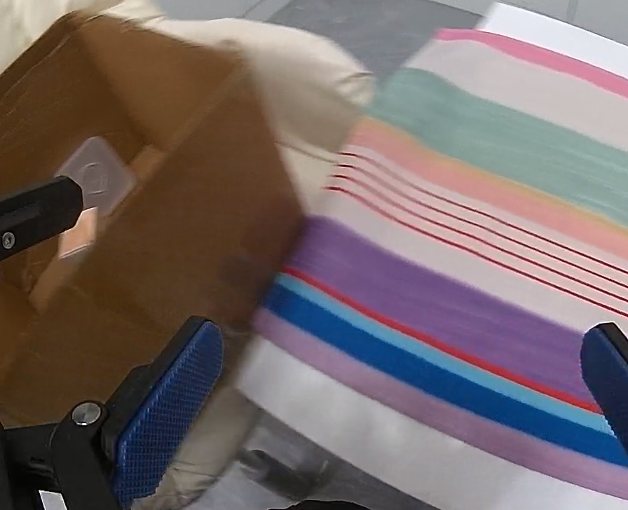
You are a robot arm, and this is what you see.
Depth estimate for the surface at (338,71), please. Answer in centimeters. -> ~38.8 cm
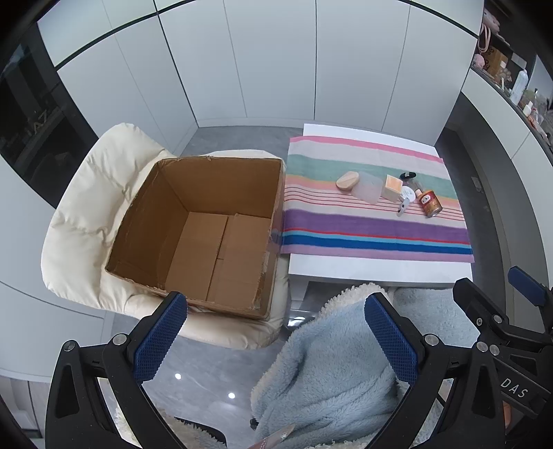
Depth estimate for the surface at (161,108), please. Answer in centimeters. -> ~102.2 cm
